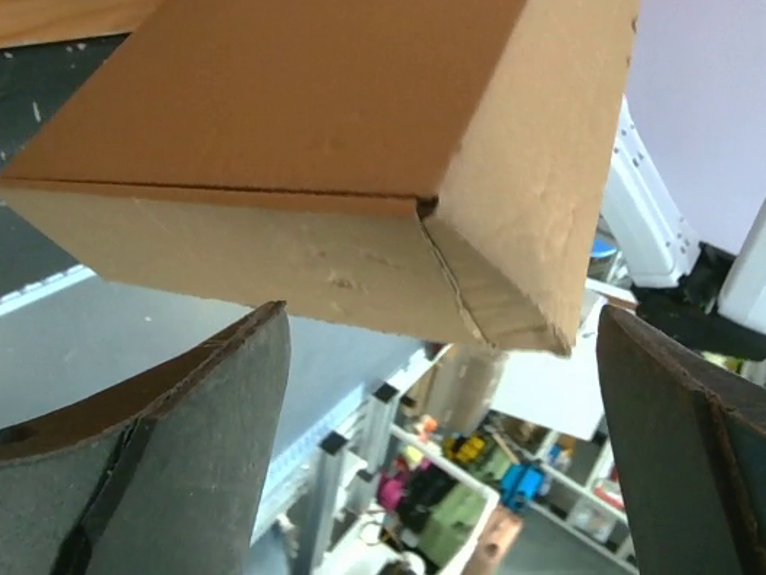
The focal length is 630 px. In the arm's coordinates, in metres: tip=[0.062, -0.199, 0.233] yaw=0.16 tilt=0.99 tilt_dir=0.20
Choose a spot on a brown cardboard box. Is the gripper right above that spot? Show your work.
Brown cardboard box: at (327, 148)
Where the gripper would land: (137, 136)
Gap right in the picture ~ 0.006 m
Gap up in the picture ~ 0.026 m
Picture right, in the arm's axes = (cos(yaw), sin(yaw)) = (cos(0.16), sin(0.16)) = (0.987, 0.159)
Picture up, in the arm's axes = (-sin(yaw), cos(yaw)) = (-0.159, 0.987)
Move = gap right * picture right + gap up * picture up = 0.006 * (0.987, 0.159) + 0.026 * (-0.159, 0.987) = (0.002, 0.027) m
Goal = tip + move = (0.062, -0.199) + (0.002, 0.027) = (0.064, -0.172) m
Length of the move = sqrt(0.002**2 + 0.027**2) = 0.027 m
Lined up (within 0.02 m)? 0.027 >= 0.02, so no
